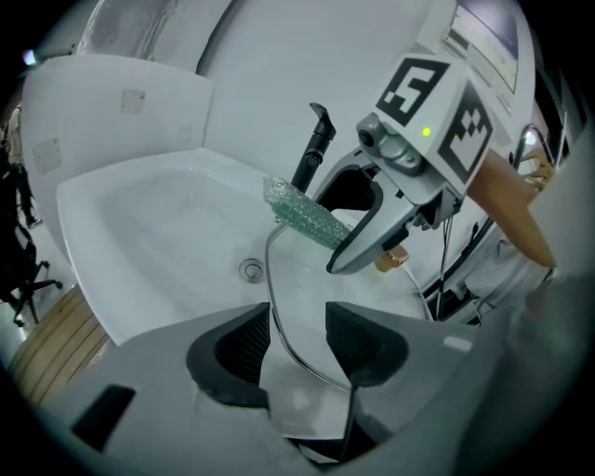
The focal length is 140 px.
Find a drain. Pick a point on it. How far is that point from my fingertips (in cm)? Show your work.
Where the fingertips would meet: at (308, 300), depth ≈ 11.0 cm
Drain: at (252, 269), depth ≈ 28.2 cm
Forward = object depth - fingertip depth = 28.2 - 11.0 = 17.2 cm
Right of the fingertips ≈ -10.5 cm
Down from the fingertips ≈ 1.7 cm
Straight-line distance = sqrt(forward^2 + right^2 + down^2) = sqrt(17.2^2 + (-10.5)^2 + 1.7^2) = 20.2 cm
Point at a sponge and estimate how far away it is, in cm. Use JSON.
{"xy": [304, 214], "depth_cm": 11.0}
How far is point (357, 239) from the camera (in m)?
0.116
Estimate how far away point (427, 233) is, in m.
0.361
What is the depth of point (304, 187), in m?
0.300
